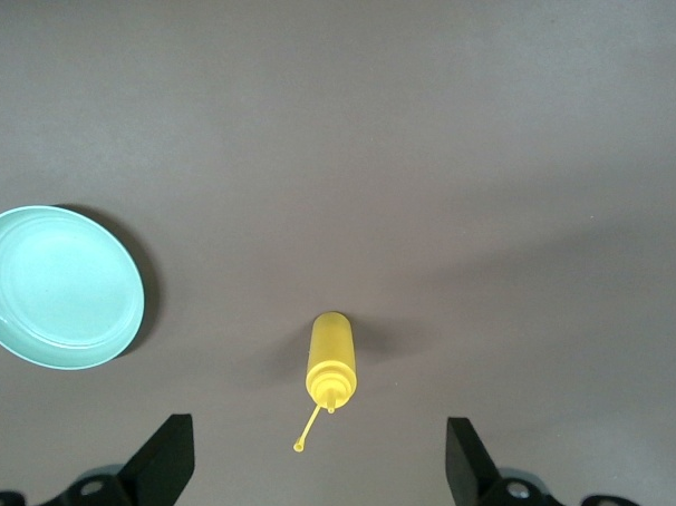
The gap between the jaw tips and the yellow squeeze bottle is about 233 mm.
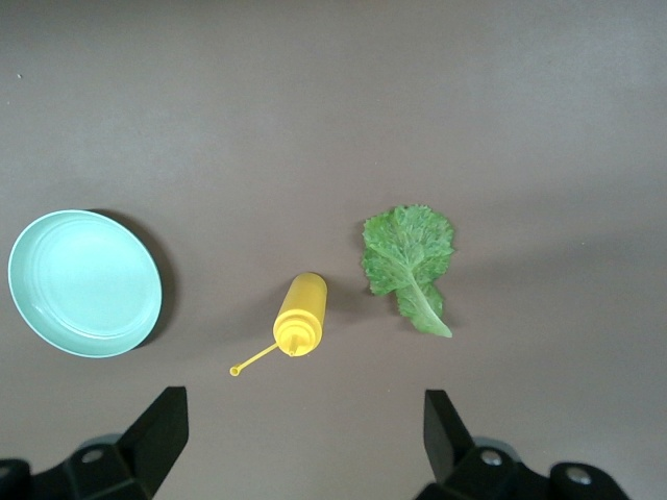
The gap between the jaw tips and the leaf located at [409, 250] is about 347 mm.
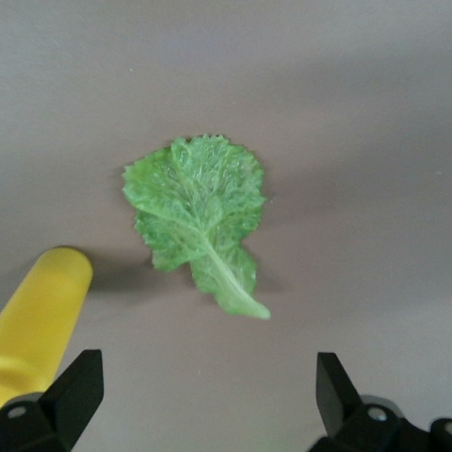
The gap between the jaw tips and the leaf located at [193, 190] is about 159 mm.
